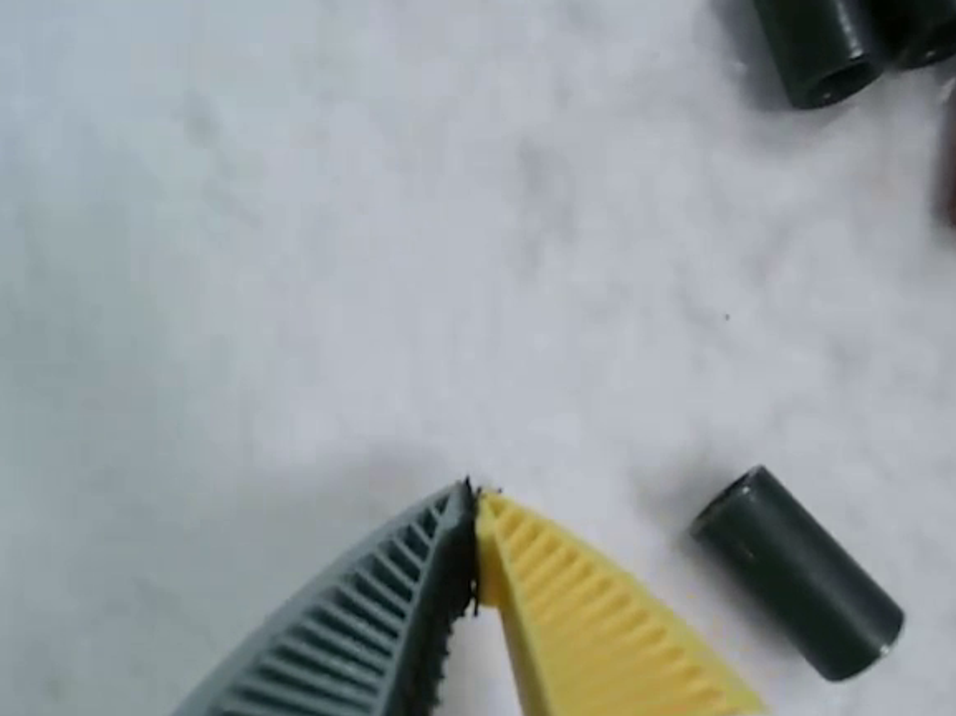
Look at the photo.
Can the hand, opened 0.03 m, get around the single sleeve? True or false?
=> true
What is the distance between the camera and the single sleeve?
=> about 0.12 m
